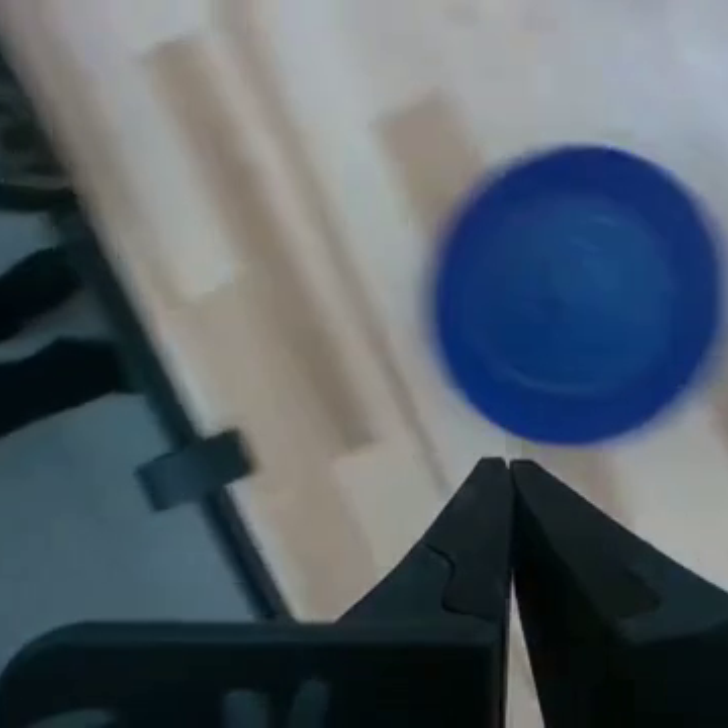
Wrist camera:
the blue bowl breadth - 123 mm
